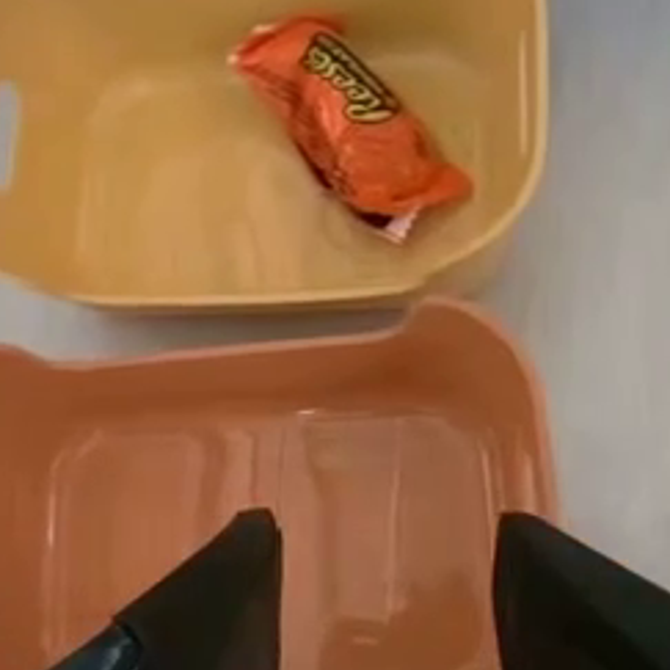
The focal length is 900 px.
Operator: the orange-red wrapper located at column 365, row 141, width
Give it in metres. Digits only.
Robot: 0.030
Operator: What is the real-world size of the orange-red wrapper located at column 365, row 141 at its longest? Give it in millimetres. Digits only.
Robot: 71
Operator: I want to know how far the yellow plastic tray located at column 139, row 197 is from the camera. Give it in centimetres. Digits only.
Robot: 28.6
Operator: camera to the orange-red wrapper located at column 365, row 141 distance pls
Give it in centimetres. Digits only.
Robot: 25.1
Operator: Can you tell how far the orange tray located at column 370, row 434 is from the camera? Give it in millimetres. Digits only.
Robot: 251
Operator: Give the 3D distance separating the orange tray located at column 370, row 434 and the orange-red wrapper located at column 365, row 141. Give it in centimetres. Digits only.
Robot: 8.2
